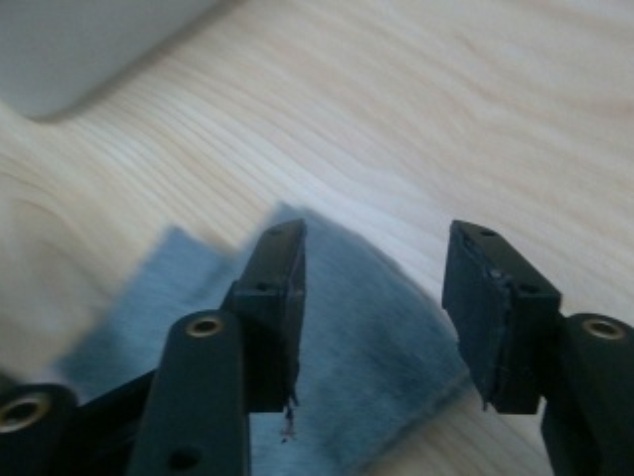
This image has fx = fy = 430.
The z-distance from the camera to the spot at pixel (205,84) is 25 centimeters.
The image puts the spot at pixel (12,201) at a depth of 23 centimeters.
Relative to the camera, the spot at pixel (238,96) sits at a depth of 24 centimeters.
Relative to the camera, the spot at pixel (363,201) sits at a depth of 19 centimeters.
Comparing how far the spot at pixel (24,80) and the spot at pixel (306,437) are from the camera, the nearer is the spot at pixel (306,437).
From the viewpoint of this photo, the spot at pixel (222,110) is 23 centimeters away.
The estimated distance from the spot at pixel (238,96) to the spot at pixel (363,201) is 10 centimeters.
